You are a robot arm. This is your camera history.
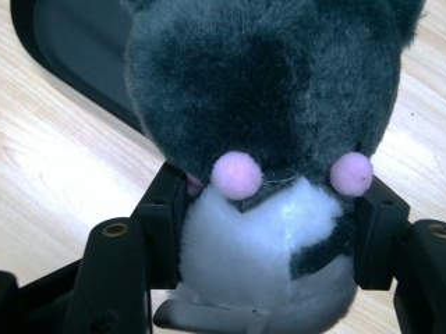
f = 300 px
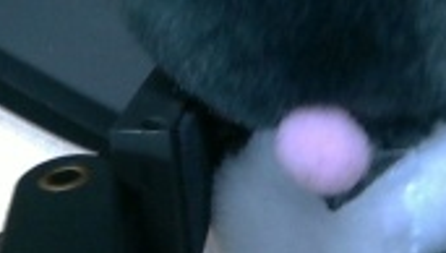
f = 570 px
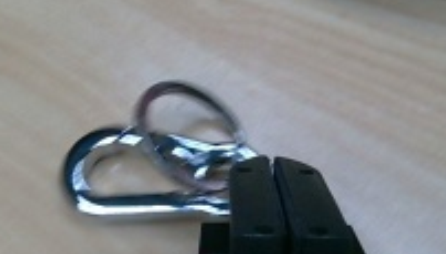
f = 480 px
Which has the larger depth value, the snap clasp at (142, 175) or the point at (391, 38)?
point at (391, 38)
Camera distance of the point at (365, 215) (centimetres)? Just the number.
11.1
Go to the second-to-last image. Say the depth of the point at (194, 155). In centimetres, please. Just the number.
8.1
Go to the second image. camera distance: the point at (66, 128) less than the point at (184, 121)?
no
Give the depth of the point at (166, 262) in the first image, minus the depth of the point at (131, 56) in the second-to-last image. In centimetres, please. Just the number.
-12.3
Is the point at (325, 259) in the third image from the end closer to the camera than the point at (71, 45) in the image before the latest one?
yes
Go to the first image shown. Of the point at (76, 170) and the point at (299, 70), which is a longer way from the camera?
point at (76, 170)
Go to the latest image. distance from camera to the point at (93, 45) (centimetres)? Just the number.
14.1
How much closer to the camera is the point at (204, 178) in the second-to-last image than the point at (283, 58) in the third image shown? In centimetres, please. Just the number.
5.1
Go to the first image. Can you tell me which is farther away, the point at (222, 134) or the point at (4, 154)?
point at (4, 154)
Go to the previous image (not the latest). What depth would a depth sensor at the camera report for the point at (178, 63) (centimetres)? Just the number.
7.5
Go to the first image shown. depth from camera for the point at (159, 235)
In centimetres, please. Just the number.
7.6
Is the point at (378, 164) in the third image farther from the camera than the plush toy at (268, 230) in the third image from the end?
yes
